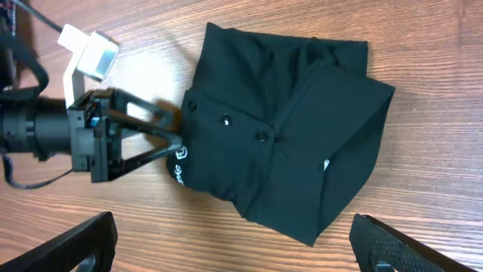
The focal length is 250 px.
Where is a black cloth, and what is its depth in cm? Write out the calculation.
Pixel: (284, 108)
Endpoints: (183, 103), (376, 153)
Apparent size = sqrt((376 - 183)**2 + (153 - 103)**2) = 199 px
Real size ~ 21.8 cm
Depth = focal length * real size / apparent size = 250 * 21.8 / 199 = 27.4 cm
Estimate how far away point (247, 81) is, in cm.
27.7
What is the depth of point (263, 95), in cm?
27.4
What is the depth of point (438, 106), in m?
0.236
